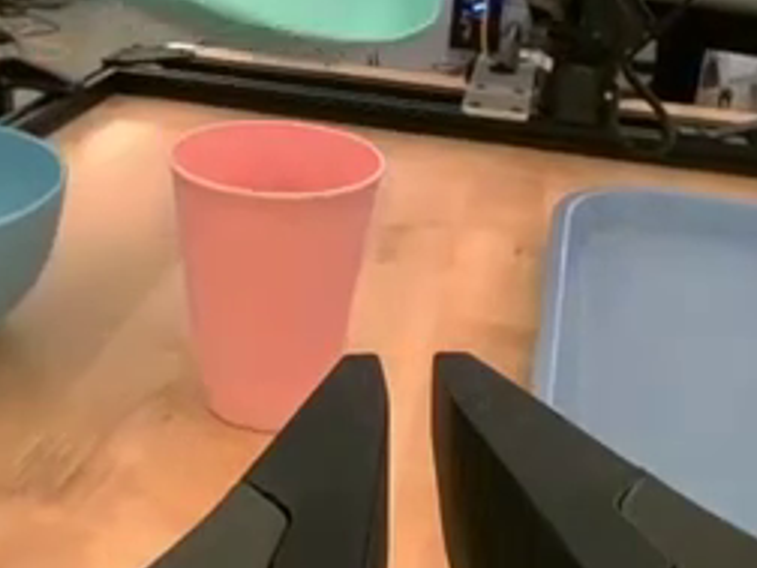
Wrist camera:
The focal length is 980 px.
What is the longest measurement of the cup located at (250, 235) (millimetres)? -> Along its longest axis, the cup located at (250, 235) measures 119 mm.
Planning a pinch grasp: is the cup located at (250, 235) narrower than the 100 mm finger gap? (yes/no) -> Yes.
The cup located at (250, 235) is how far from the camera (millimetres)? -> The camera sees the cup located at (250, 235) at a depth of 341 mm.
